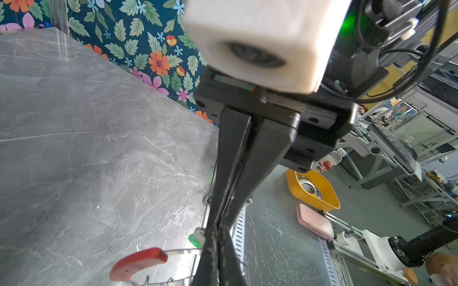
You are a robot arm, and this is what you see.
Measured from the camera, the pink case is 23 inches away.
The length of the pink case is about 7 inches.
